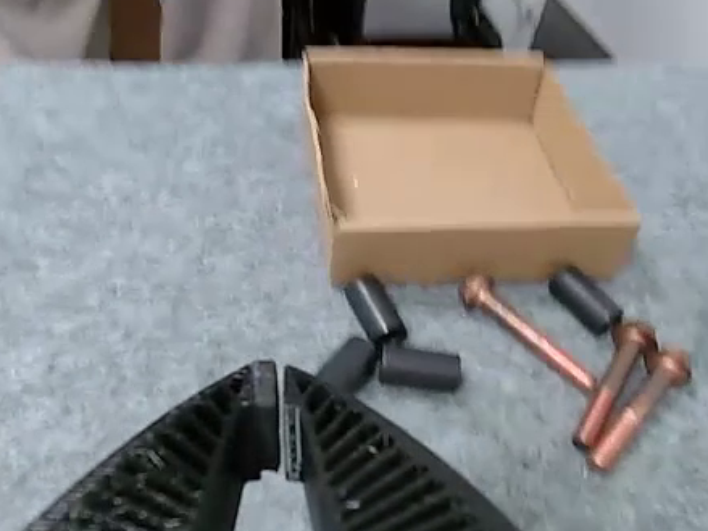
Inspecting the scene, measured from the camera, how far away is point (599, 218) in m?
0.349

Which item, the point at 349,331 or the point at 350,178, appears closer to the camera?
the point at 349,331

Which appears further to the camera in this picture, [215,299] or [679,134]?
[679,134]

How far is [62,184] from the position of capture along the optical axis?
0.401 meters

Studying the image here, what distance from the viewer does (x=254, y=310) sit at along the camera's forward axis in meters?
0.344

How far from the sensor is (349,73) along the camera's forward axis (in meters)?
0.438

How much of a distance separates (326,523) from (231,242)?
28.5cm

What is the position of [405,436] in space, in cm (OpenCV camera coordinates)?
(0.8, 2.5, 10.9)

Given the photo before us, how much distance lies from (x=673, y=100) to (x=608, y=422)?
244mm

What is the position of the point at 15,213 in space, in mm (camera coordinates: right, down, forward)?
(-182, -28, 385)

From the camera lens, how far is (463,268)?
1.184 ft

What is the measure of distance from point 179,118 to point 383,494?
1.255ft

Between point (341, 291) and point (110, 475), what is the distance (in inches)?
10.16

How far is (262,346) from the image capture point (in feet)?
1.083

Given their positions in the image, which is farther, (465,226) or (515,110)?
(515,110)

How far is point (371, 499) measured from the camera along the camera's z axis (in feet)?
0.321

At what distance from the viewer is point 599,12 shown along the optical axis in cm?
123.9

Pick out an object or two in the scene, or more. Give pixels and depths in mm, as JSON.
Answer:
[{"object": "grey table", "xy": [4, 283], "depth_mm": 352}, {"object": "cardboard box", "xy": [481, 244], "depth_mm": 353}]
